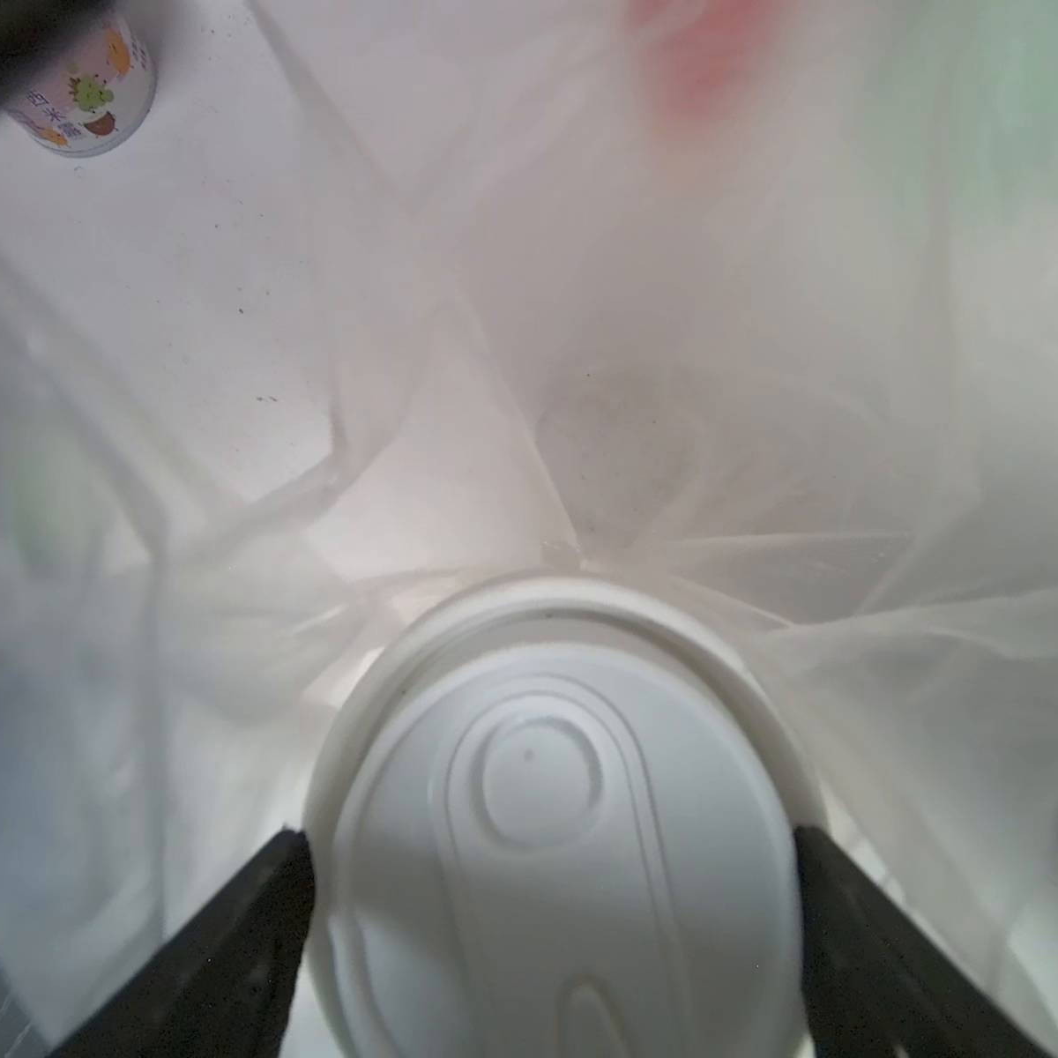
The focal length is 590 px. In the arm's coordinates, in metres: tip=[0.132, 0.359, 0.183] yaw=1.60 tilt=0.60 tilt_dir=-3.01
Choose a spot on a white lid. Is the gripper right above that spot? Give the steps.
White lid: pixel (562, 897)
Where the gripper would land: (554, 852)
Error right in the image ≈ 0.002 m
Error up in the image ≈ -0.007 m
Image right, in the arm's axes = (cos(yaw), sin(yaw)) = (cos(1.60), sin(1.60)) = (-0.029, 1.000)
Image up, in the arm's axes = (-sin(yaw), cos(yaw)) = (-1.000, -0.029)
Move = error right × image right + error up × image up = 0.002 × (-0.029, 1.000) + (-0.007) × (-1.000, -0.029) = (0.007, 0.002) m
New position = tip + move = (0.132, 0.359) + (0.007, 0.002) = (0.139, 0.361) m
Length of the move = √(0.007² + 0.002²) = 0.007 m
Lined up (within 0.02 m)? 0.007 < 0.02, so yes
